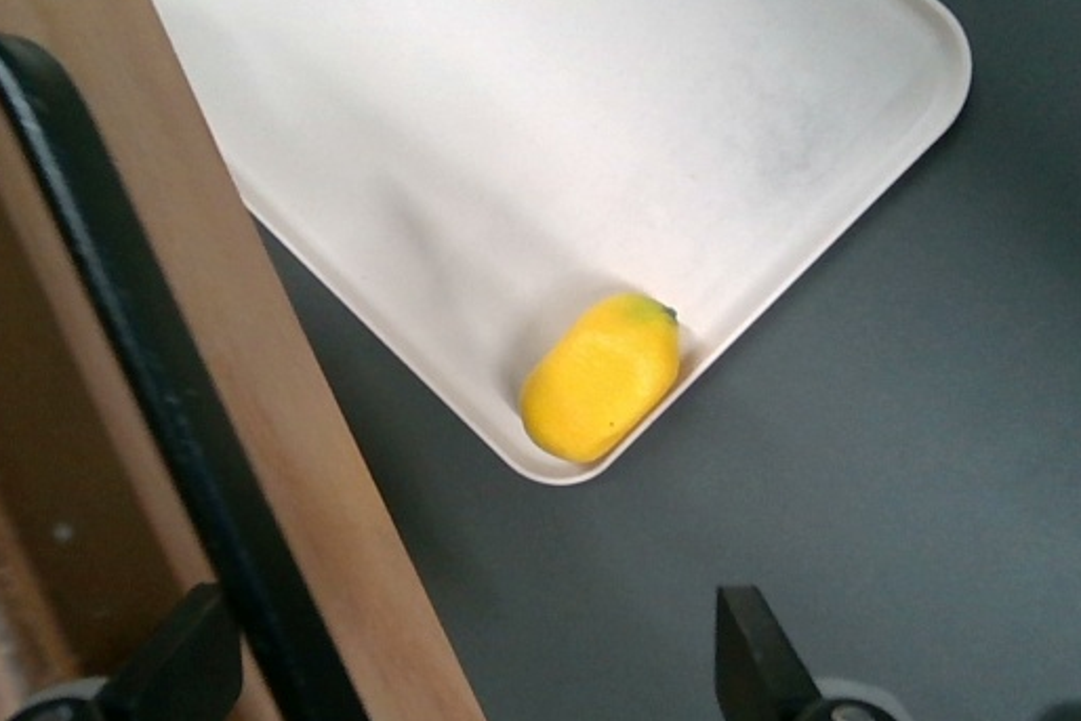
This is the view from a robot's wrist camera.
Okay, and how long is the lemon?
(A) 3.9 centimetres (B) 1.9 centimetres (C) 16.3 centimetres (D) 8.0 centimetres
D
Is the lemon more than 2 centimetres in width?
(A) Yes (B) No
A
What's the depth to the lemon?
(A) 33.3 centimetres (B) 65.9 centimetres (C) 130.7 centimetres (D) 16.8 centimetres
A
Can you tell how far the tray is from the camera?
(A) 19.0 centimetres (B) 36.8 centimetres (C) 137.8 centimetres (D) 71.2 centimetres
B
